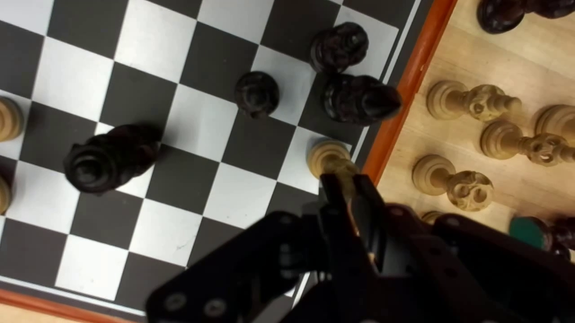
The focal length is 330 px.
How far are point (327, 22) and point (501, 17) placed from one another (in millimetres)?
119

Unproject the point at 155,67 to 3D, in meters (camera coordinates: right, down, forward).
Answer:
(-0.081, -0.058, 0.202)

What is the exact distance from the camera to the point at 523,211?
0.871ft

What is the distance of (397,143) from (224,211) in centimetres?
13.5

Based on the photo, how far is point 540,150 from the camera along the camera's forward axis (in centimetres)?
20.2

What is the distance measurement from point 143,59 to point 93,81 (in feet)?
0.110

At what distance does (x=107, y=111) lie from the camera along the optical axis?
20.5 cm

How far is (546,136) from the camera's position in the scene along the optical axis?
0.667 ft

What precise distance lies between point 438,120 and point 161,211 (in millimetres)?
207

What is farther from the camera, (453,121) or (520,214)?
(520,214)

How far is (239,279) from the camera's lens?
9.2 centimetres

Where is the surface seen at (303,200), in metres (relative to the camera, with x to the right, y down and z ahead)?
(0.011, 0.027, 0.227)

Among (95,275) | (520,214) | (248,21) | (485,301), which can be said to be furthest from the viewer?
(520,214)

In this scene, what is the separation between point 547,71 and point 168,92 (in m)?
0.269

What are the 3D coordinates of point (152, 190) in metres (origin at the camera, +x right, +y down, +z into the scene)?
(-0.090, 0.019, 0.218)

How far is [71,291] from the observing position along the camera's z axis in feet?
0.747

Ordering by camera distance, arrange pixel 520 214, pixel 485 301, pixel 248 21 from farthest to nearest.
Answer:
pixel 520 214
pixel 248 21
pixel 485 301

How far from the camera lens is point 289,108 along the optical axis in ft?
0.700

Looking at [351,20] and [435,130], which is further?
[435,130]

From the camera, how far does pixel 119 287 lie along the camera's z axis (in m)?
0.229

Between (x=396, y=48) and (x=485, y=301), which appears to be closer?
(x=485, y=301)

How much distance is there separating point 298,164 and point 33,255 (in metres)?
0.188

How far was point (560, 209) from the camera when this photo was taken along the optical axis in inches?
10.54
